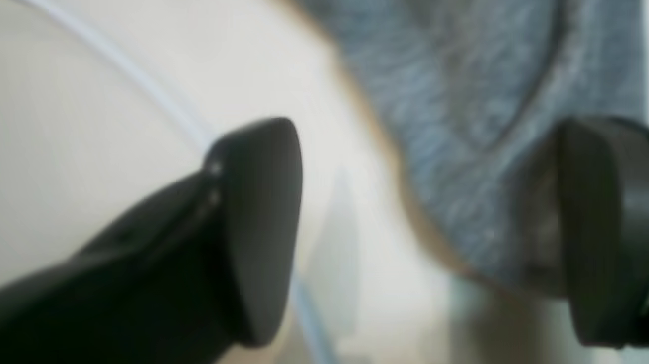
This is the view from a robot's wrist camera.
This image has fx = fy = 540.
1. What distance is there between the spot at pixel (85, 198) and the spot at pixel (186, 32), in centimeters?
It comes to 6.6 cm.
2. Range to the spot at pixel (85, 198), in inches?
It's roughly 7.7 in from the lens.
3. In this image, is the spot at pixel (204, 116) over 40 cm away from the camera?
no
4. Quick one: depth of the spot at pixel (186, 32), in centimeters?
Its depth is about 17.0 cm.
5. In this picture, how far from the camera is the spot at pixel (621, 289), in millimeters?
The depth is 73 mm.
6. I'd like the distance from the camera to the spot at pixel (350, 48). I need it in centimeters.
Estimated at 14.9 cm.
